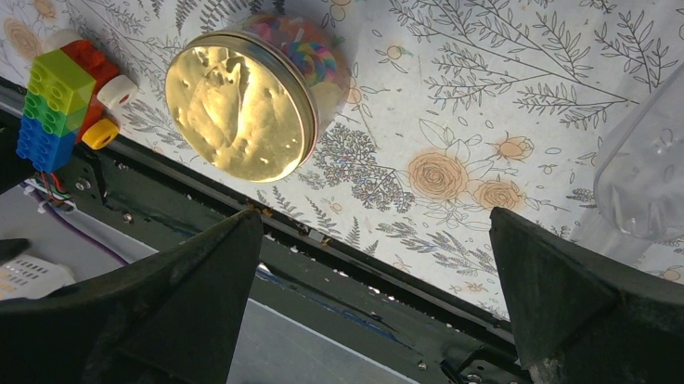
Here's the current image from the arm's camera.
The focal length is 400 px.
Query: How much is the width of the lid at (238, 99) in millimetres?
Result: 79 mm
Query: For this image, determine the depth of the translucent plastic scoop at (683, 152). In millimetres, please.
Result: 209 mm
